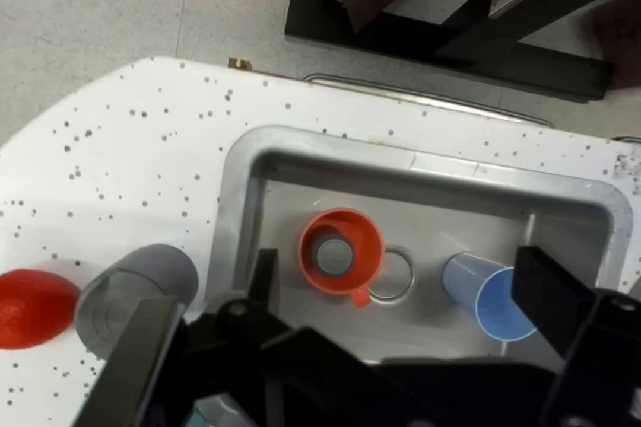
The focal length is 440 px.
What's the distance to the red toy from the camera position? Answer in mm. Roughly 224 mm from the viewpoint.
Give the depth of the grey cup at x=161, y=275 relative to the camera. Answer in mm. Maybe 209 mm.
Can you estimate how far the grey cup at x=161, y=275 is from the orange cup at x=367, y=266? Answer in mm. Approximately 127 mm.
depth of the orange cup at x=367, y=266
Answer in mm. The depth is 279 mm.
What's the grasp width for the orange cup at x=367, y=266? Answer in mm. Probably around 59 mm.
